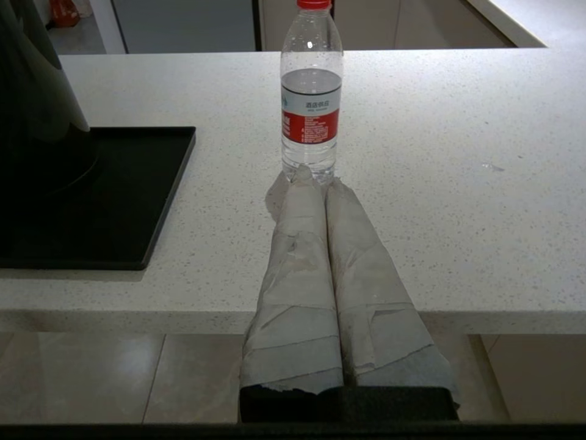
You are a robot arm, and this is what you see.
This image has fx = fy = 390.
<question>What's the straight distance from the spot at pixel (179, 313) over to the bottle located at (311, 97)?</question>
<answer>~24.2 cm.</answer>
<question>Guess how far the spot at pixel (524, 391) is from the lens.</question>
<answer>~97.4 cm.</answer>
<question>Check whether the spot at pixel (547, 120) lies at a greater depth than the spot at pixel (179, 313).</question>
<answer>Yes.</answer>
